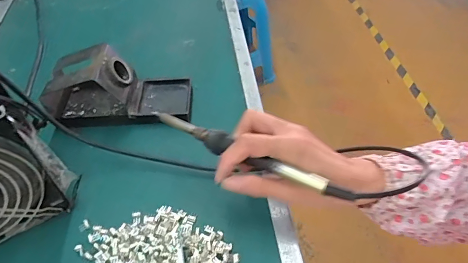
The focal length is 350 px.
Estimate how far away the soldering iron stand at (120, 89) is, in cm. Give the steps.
Edge pixels: (41, 93), (192, 93)
Physical span ≈ 18.2 cm
Apparent span = 192 - 41 = 151 px
Distance = focal length · physical span / apparent span = 350 · 18.2 / 151 = 42.2 cm
